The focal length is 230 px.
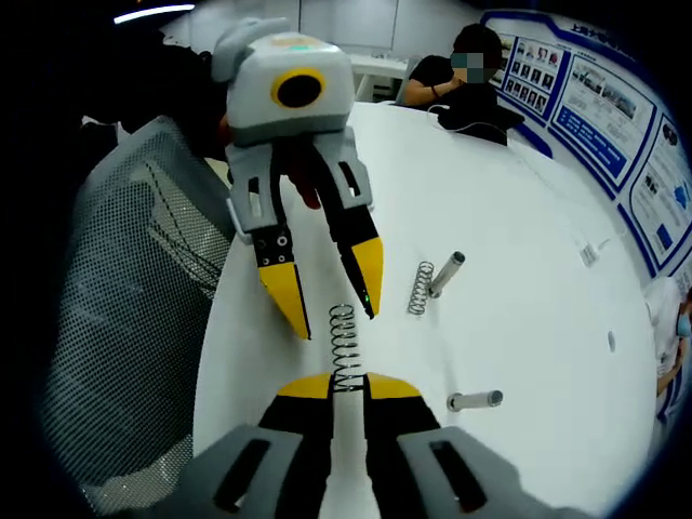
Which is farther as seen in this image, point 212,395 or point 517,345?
point 517,345

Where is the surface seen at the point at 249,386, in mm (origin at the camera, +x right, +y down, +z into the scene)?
(-80, 94, 151)

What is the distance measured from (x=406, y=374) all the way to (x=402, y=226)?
0.524 ft

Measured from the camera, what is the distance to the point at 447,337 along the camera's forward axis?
184 mm

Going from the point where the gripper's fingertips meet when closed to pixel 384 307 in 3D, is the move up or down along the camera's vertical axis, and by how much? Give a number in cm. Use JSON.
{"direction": "up", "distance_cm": 2.7}

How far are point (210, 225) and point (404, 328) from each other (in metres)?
0.237

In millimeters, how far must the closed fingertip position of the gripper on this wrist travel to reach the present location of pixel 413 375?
67

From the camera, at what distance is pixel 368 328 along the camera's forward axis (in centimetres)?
18.6

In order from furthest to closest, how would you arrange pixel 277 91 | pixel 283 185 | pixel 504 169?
pixel 504 169 → pixel 283 185 → pixel 277 91

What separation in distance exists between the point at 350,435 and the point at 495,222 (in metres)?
0.316

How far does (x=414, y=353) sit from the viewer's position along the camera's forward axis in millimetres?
176

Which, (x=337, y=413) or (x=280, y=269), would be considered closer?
(x=280, y=269)

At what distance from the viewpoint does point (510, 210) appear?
0.986ft

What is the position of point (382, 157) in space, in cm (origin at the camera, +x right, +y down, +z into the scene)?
(5.2, -17.9, 33.8)

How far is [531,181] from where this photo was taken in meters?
0.383

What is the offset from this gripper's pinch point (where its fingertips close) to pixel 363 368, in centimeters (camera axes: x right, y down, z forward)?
(0.7, 1.7, 4.2)

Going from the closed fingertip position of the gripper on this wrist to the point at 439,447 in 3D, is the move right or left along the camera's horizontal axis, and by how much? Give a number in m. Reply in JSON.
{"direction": "right", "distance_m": 0.021}

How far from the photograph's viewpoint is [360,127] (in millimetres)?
407

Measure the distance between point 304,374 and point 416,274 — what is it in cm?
13.9

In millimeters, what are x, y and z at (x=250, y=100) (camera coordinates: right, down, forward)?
(-50, -84, 83)

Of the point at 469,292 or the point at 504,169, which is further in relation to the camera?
the point at 504,169

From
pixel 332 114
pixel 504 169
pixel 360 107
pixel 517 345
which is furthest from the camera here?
pixel 360 107

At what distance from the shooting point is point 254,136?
112 millimetres

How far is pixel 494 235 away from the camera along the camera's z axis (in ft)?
0.859

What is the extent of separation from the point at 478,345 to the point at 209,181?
327 millimetres

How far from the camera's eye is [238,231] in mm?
118

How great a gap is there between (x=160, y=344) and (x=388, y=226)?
10.49 inches
